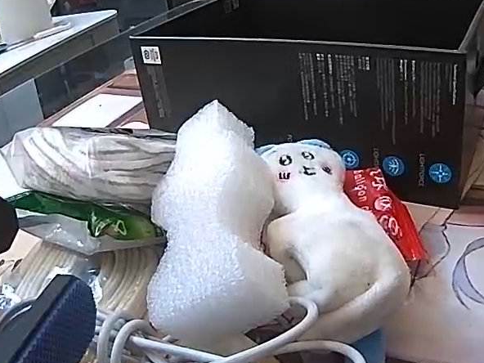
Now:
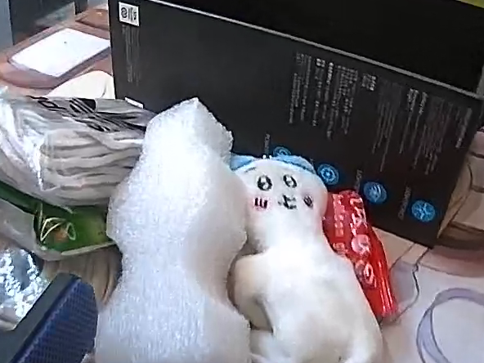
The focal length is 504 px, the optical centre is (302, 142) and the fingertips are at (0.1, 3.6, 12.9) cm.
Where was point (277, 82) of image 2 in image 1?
[290, 89]
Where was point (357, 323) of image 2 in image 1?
[381, 250]
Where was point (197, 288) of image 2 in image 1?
[231, 235]
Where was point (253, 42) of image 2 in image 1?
[262, 56]
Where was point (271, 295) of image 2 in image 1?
[300, 243]
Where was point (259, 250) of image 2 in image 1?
[287, 212]
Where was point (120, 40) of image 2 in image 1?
[147, 80]
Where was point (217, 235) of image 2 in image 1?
[247, 198]
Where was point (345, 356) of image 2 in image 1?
[373, 281]
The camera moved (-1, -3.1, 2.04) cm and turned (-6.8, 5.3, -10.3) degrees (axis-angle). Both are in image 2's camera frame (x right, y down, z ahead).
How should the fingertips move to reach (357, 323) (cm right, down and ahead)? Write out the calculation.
Same point in image 1: (381, 250)
Lens distortion: small
With the camera's turn undone = (381, 250) rotated by (6.8, -5.3, 10.3) degrees = (318, 196)
Shift in y = 196 - 323 = -127 px
Pixels from centre = 196 - 142 = 54 px
Depth = (focal length * move down - pixels from centre * move ahead) / shift = (504 * (-3.1) - 54 * 2.04) / (-127) = (-1562.4 - 110.16) / (-127) = -1672.56 / (-127) = 13.2 cm
Right of the camera: about 1.5 cm
Down from the camera: about 4.9 cm
From the fingertips = (right, down, depth) - fingertips = (1.5, 4.9, 13.2) - (0.1, 3.6, 12.9) = (1.4, 1.3, 0.3) cm
Is that point where the fingertips would close? maybe
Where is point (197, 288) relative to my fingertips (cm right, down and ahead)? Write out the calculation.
Same point in image 1: (231, 235)
Lens distortion: small
With the camera's turn undone = (231, 235) rotated by (6.8, -5.3, 10.3) degrees = (174, 157)
Shift in y = 157 - 288 = -131 px
Pixels from centre = 157 - 142 = 15 px
Depth = (focal length * move down - pixels from centre * move ahead) / shift = (504 * (-3.1) - 15 * 2.04) / (-131) = (-1562.4 - 30.6) / (-131) = -1593 / (-131) = 12.2 cm
Right of the camera = (x - centre x) * depth / focal length = (197 - 302) * 12.2 / 504 = -2.5 cm
Down from the camera = (y - centre y) * depth / focal length = (288 - 142) * 12.2 / 504 = 3.5 cm
From the fingertips = (right, down, depth) - fingertips = (-2.5, 3.5, 12.2) - (0.1, 3.6, 12.9) = (-2.6, -0.1, -0.7) cm
Is that point where the fingertips would close? maybe
